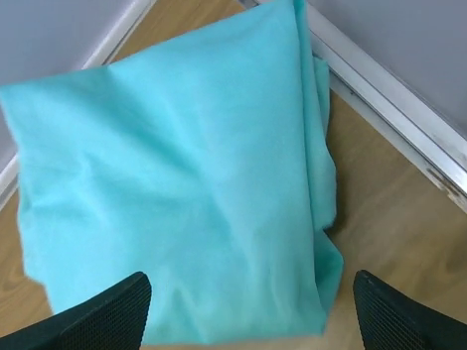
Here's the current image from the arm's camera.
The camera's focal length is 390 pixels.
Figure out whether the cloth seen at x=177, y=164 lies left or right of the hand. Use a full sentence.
From the hand's current position, the cloth is to the left.
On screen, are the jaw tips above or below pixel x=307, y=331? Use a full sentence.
In the image, the jaw tips are above pixel x=307, y=331.
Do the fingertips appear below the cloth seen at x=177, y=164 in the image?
Yes.
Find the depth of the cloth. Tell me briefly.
The camera is separated from the cloth by 25 cm.
